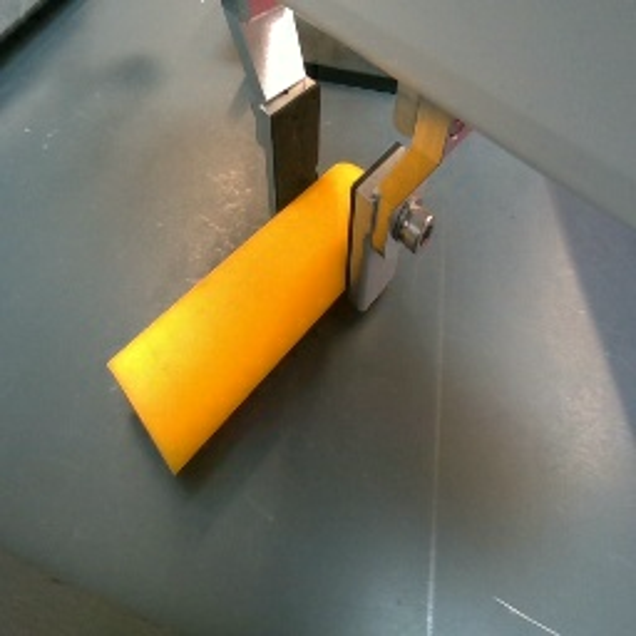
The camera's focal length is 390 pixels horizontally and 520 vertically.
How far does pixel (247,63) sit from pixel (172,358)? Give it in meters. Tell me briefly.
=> I'd say 0.073 m.
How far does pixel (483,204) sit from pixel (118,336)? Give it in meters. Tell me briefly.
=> I'd say 0.156 m.
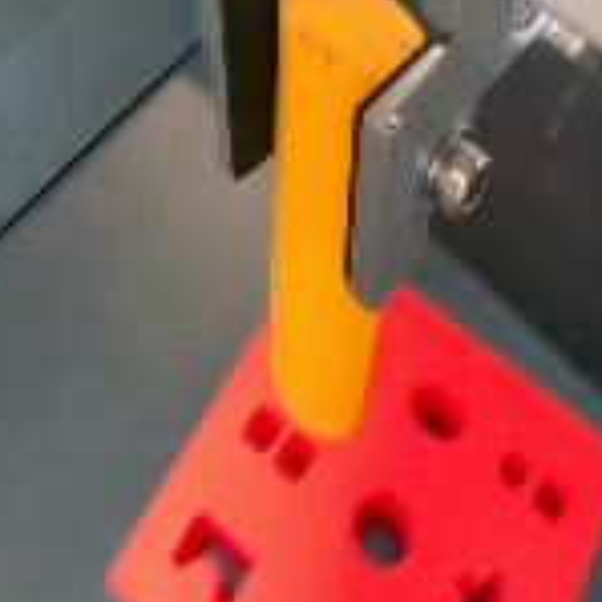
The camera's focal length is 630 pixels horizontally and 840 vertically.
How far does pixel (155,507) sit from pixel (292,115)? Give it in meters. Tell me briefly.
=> I'd say 0.280 m.
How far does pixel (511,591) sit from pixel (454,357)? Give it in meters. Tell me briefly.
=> I'd say 0.115 m.
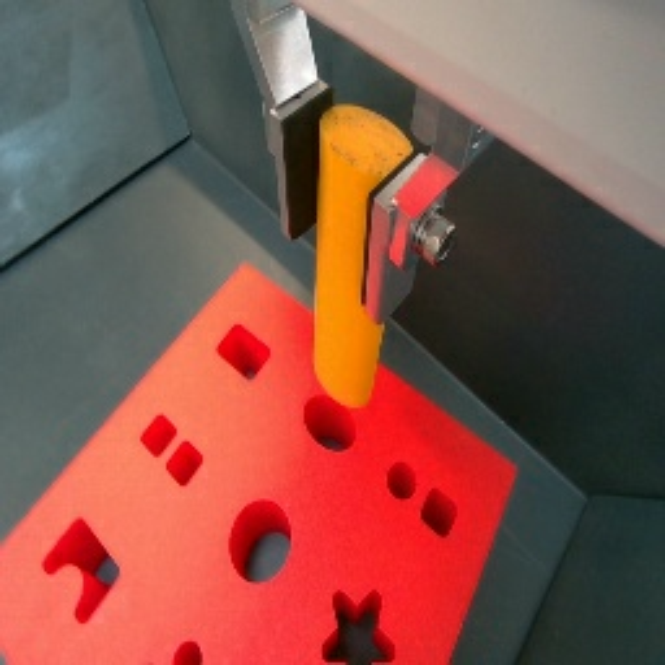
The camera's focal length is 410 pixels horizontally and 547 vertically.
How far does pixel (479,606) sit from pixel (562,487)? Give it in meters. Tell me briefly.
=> I'd say 0.093 m.
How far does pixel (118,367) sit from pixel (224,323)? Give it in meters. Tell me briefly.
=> I'd say 0.116 m.
